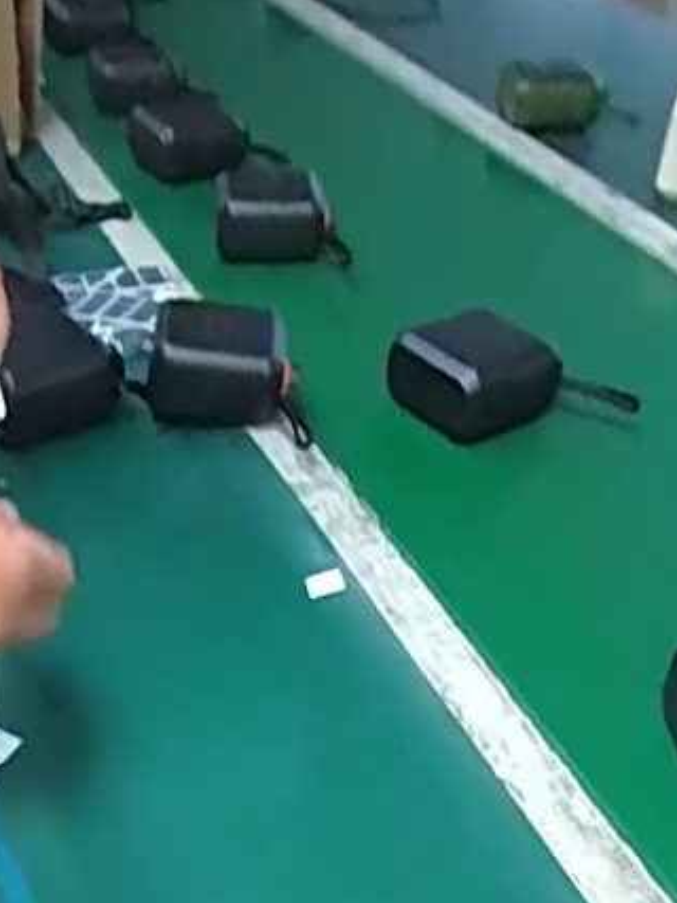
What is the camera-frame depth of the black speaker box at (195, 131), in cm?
118.6
